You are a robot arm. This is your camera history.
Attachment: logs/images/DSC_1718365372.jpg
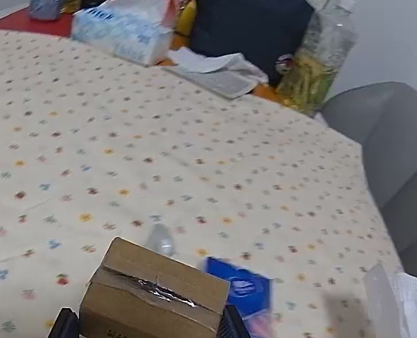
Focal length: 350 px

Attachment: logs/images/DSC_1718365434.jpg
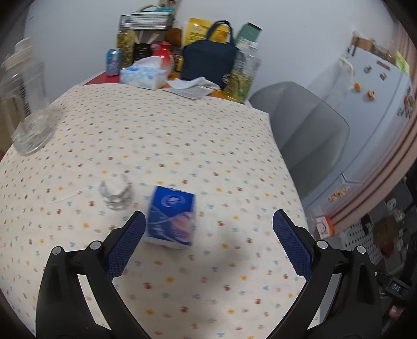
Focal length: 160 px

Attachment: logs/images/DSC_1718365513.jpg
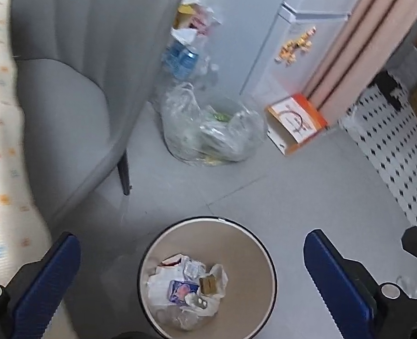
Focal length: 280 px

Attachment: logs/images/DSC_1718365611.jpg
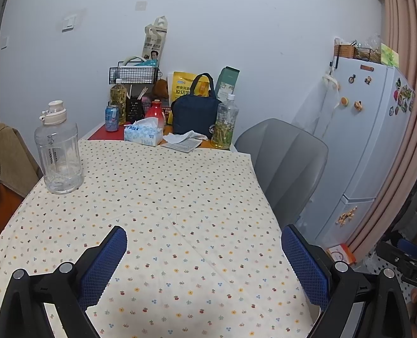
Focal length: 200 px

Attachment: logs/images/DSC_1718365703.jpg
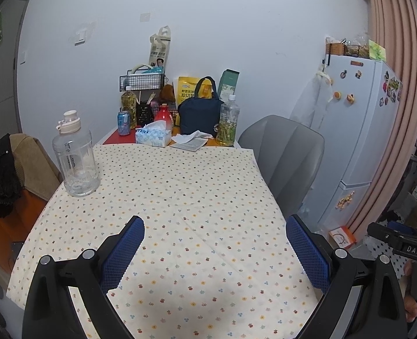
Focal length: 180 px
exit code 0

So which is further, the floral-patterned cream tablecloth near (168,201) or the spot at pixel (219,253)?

The floral-patterned cream tablecloth near (168,201).

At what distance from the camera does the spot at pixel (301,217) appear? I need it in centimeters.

About 122.2 cm.

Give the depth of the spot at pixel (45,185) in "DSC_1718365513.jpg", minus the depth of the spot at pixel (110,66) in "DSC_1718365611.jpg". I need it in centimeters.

-51.1 cm.

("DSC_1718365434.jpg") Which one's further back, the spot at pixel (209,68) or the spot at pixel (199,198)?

The spot at pixel (209,68).

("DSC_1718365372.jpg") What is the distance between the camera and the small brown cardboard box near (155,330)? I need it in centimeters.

About 10.2 cm.

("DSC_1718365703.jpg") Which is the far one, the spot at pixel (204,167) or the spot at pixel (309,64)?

The spot at pixel (309,64).

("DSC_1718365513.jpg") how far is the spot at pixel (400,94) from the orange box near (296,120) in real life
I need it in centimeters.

About 162.0 cm.

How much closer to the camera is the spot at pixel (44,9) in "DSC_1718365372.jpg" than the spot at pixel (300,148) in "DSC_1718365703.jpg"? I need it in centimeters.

19.6 cm.

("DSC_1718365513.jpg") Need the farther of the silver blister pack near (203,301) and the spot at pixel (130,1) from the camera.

The silver blister pack near (203,301).

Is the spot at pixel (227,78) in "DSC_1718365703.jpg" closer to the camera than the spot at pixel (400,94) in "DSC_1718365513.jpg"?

Yes.

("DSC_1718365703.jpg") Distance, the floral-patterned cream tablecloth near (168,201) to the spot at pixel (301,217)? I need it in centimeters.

About 117.2 cm.

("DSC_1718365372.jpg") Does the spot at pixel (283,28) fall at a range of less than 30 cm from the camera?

No.

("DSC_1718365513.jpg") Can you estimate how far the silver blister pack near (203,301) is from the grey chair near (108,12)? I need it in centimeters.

About 64.8 cm.

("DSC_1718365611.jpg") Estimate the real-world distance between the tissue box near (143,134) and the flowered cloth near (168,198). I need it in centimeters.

About 32.6 cm.

